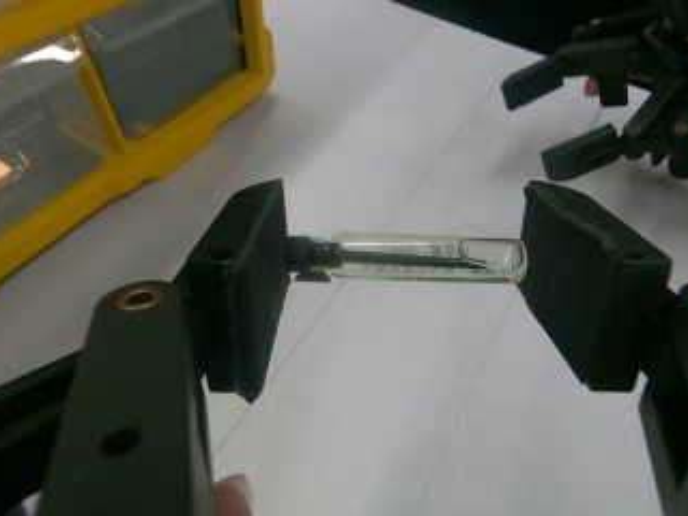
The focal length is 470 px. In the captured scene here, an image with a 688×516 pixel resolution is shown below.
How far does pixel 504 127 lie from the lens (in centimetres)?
38.0

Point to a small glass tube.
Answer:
[424,259]

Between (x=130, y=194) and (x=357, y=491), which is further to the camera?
(x=130, y=194)

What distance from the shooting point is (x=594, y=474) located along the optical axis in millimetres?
221

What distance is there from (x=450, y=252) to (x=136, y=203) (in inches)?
10.55

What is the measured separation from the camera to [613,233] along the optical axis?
0.08 metres

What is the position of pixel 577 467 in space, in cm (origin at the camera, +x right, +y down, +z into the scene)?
(11.5, 10.4, 22.2)

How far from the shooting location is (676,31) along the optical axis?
0.26 m

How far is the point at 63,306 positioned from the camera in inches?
10.38

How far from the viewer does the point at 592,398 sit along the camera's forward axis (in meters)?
0.24

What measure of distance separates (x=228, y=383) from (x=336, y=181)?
0.848ft

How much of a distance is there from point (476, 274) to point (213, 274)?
0.05 metres

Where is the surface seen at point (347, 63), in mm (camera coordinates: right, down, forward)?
(4, -177, 423)

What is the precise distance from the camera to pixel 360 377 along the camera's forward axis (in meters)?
0.25

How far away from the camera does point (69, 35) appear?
0.23m

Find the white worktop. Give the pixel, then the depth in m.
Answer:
(435,409), 0.238 m

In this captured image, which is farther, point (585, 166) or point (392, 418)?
point (585, 166)

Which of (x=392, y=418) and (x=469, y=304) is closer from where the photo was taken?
(x=392, y=418)

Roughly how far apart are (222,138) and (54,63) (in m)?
0.13
